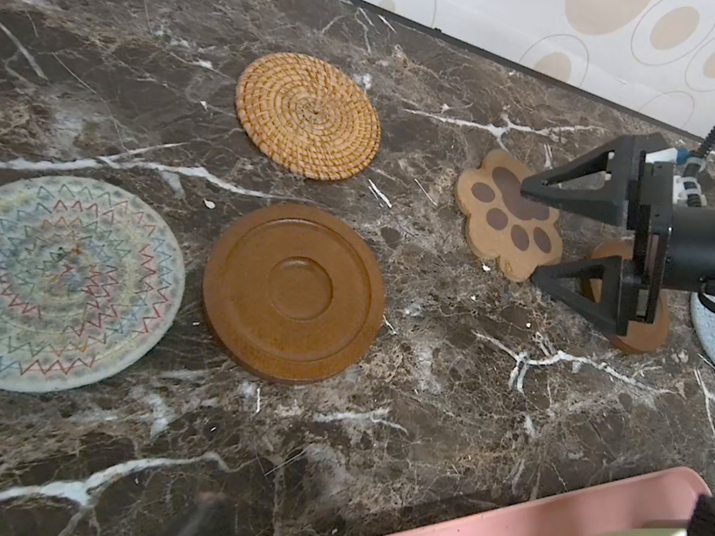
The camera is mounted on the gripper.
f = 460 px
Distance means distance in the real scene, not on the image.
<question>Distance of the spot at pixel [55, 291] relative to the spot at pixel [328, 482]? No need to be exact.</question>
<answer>17 cm.</answer>
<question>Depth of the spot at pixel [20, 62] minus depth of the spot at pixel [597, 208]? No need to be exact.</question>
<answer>5 cm.</answer>
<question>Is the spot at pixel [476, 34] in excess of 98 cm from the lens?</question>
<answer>No.</answer>
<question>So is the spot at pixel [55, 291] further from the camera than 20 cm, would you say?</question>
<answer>Yes.</answer>
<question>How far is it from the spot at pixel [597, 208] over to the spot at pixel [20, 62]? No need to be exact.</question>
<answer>35 cm.</answer>
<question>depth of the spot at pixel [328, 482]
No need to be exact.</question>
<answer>28 cm.</answer>
